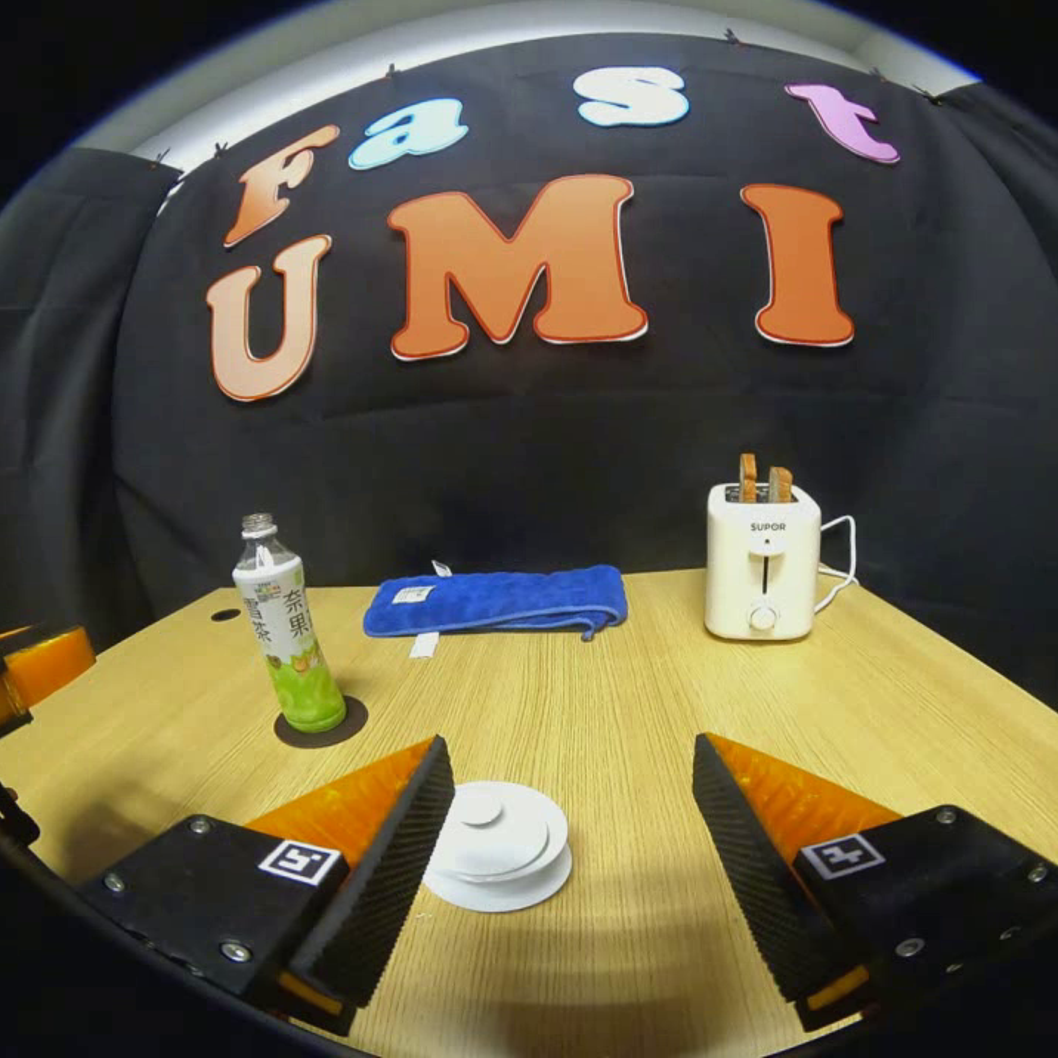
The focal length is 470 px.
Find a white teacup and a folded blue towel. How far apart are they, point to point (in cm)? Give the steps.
White teacup: at (497, 850), depth ≈ 17.7 cm
Folded blue towel: at (501, 600), depth ≈ 61.2 cm
Difference across the image ≈ 9.1 cm
Depth difference = 61.2 − 17.7 = 43.5 cm
Distance = √(difference across the image² + depth difference²) = √(9.1² + 43.5²) = 44.4 cm
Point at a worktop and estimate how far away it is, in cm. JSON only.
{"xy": [621, 704], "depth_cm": 40.9}
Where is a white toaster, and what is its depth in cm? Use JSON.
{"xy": [763, 562], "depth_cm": 47.8}
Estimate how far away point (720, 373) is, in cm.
65.1
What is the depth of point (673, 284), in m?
0.603
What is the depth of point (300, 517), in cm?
73.5
